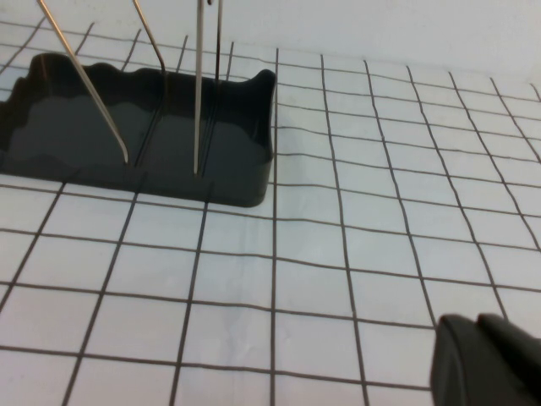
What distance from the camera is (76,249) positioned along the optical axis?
1.049ft

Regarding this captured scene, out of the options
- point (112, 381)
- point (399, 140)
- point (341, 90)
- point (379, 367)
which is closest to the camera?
point (112, 381)

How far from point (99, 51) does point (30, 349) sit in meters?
0.35

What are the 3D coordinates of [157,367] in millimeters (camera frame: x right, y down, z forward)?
(-58, 81, 270)

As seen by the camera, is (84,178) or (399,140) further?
(399,140)

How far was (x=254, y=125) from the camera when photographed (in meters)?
0.45

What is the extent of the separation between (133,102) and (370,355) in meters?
0.29

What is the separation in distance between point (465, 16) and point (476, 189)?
238 mm

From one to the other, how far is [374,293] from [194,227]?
0.417 feet

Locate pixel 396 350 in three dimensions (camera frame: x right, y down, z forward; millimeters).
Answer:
(75, 80, 303)

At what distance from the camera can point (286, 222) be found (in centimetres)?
36.8

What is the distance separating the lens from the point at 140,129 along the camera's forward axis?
0.43 meters

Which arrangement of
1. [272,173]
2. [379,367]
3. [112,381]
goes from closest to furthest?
1. [112,381]
2. [379,367]
3. [272,173]

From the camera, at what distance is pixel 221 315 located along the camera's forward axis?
0.30m

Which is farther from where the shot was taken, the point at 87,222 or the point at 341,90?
the point at 341,90

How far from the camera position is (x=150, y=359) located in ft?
0.90

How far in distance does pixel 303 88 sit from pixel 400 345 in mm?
304

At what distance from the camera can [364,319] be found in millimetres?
316

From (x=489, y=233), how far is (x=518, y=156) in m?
0.13

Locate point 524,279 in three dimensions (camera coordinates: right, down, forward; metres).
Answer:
(0.181, 0.047, 0.366)

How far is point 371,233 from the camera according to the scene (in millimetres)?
375

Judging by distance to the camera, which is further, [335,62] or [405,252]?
[335,62]

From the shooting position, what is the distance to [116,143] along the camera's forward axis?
1.335 feet
